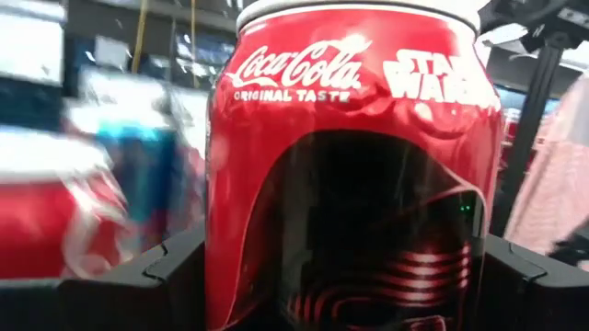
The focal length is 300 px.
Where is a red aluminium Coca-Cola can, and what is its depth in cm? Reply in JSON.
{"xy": [356, 123], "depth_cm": 5.4}
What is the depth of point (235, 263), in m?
0.06
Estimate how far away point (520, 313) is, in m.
0.06
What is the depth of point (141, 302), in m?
0.05
